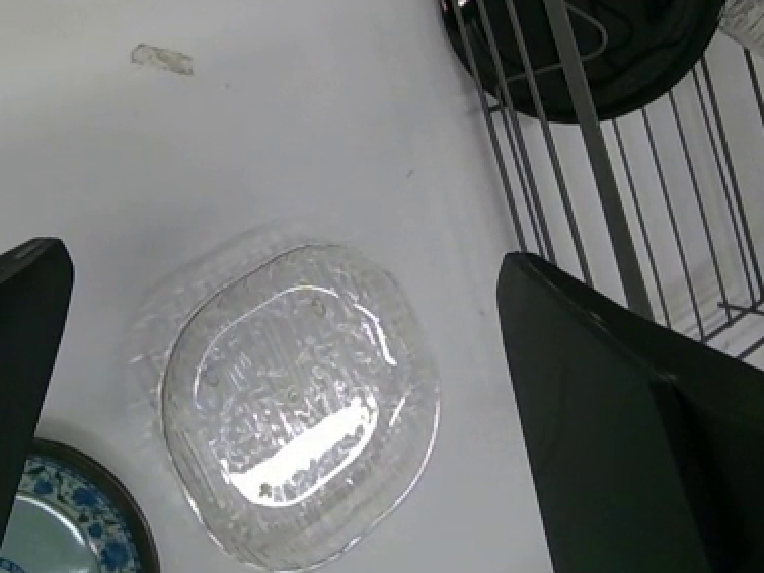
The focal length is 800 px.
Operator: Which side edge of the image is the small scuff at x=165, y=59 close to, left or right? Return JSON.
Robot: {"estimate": "left"}
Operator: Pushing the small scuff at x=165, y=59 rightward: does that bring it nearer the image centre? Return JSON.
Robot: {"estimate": "yes"}
